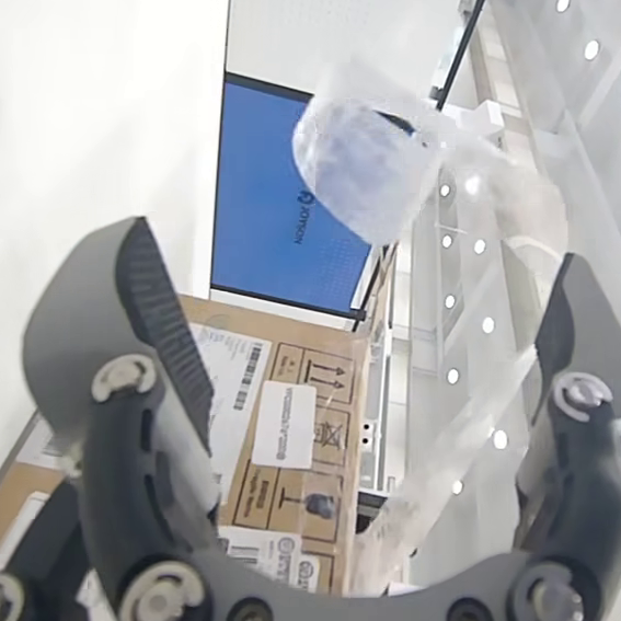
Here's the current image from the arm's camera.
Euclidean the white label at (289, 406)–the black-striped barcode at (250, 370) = 3 cm.
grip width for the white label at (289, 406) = 3 cm.
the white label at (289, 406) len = 5 cm.
